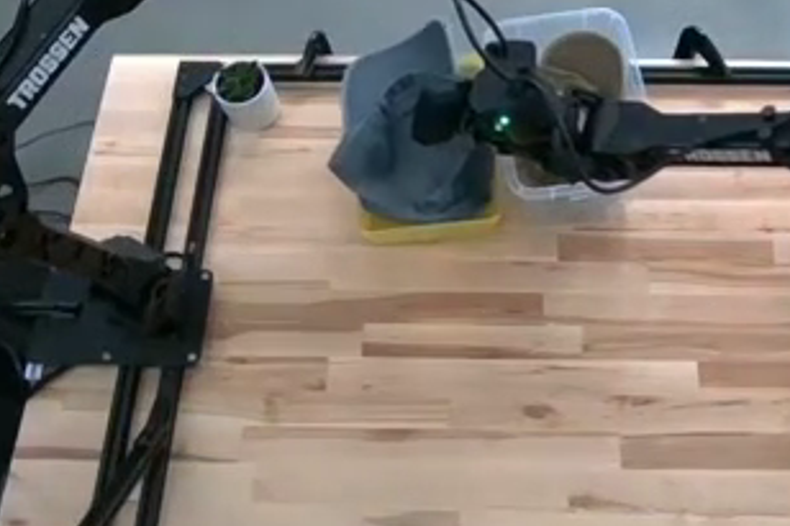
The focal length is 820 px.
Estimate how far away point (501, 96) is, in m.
0.758
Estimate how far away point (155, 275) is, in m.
0.924
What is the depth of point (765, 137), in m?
0.716
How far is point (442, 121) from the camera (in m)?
0.846
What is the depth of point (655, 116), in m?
0.770
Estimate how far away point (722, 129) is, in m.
0.738
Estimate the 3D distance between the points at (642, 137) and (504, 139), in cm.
15.6
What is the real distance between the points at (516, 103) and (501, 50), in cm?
11.8
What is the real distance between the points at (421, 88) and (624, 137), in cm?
21.5
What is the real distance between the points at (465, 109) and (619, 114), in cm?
17.5
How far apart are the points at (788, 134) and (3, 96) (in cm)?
64.4
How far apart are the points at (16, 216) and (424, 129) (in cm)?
37.2
